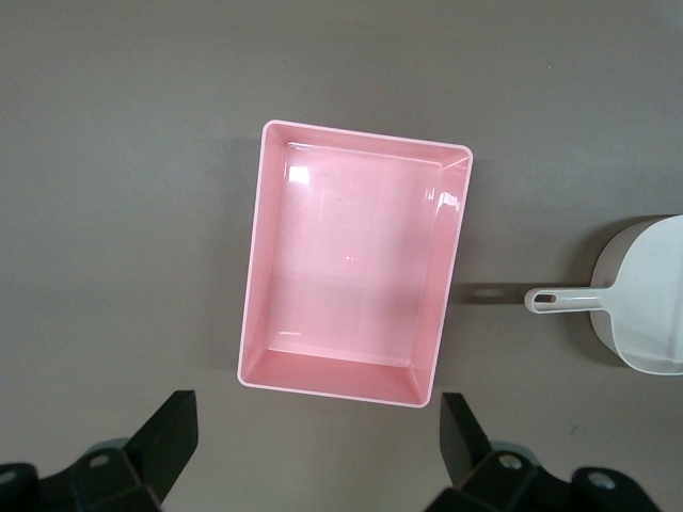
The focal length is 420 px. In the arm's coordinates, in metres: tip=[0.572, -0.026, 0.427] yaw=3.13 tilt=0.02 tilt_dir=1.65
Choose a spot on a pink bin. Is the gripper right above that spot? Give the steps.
Pink bin: at (348, 267)
Spot straight below the gripper: (337, 272)
Gap right in the image ≈ 0.015 m
Gap up in the image ≈ 0.006 m
Image right, in the arm's axes = (cos(yaw), sin(yaw)) = (cos(3.13), sin(3.13)) = (-1.000, 0.012)
Image up, in the arm's axes = (-sin(yaw), cos(yaw)) = (-0.012, -1.000)
Move = gap right × image right + gap up × image up = 0.015 × (-1.000, 0.012) + 0.006 × (-0.012, -1.000) = (-0.015, -0.006) m
New position = tip + move = (0.572, -0.026) + (-0.015, -0.006) = (0.557, -0.032) m
Length of the move = √((-0.015)² + (-0.006)²) = 0.016 m
Lined up (within 0.02 m)? 0.016 < 0.02, so yes
